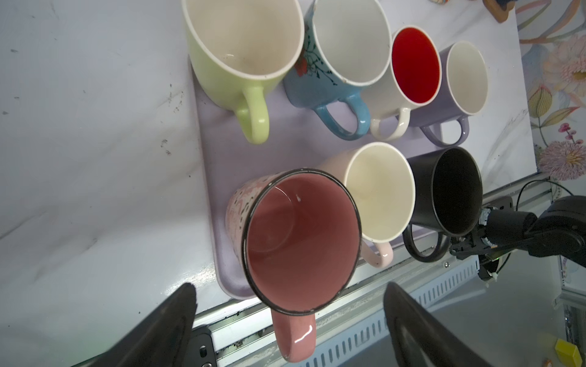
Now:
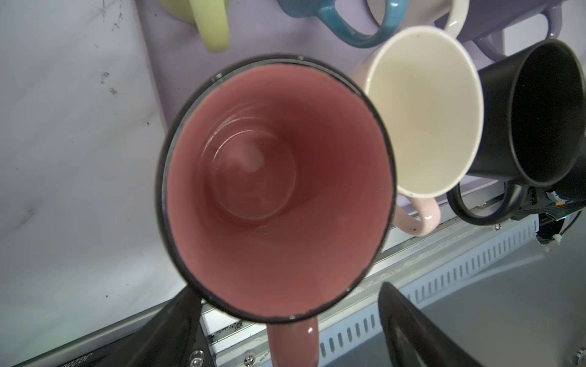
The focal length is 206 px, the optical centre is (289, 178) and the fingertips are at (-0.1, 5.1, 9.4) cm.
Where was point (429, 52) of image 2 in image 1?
[382, 154]
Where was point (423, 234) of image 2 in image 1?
[383, 267]
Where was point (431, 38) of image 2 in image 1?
[383, 147]
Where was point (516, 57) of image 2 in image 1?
[435, 155]
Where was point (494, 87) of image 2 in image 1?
[424, 171]
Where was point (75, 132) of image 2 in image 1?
[137, 181]
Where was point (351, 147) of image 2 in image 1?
[336, 211]
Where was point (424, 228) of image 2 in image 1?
[382, 262]
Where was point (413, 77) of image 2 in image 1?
[375, 164]
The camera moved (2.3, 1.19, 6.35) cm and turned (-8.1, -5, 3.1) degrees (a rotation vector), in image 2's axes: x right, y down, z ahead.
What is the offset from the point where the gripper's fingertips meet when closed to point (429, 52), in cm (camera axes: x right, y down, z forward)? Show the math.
Match in image 1: (382, 154)
Lens distortion: small, but non-square pixels can throw off triangulation
Depth by eye ≈ 11.1 cm
Right of the camera ≈ 7.5 cm
Down from the camera ≈ -6.3 cm
Offset = (right, down, depth) - fingertips = (7.5, -6.3, 11.1) - (-0.1, 5.1, 9.4) = (7.6, -11.4, 1.7) cm
Between the fingers? no
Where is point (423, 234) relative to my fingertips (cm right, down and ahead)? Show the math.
Match in image 1: (383, 267)
Lens distortion: small
With the camera's turn undone = (383, 267) rotated by (8.1, 5, -3.1) degrees = (404, 232)
Shift in x = 404 - 423 = -19 px
Pixels from centre = 404 - 289 = 115 px
Depth = (focal length × move right - pixels from centre × move ahead) / shift = (206 × 2.3 - 115 × 6.35) / (-19) = (473.8 - 730.25) / (-19) = -256.45 / (-19) = 13.5 cm
Right of the camera ≈ 8.8 cm
Down from the camera ≈ 3.4 cm
Offset = (right, down, depth) - fingertips = (8.8, 3.4, 13.5) - (-0.1, 5.1, 9.4) = (8.9, -1.7, 4.1) cm
Between the fingers? no
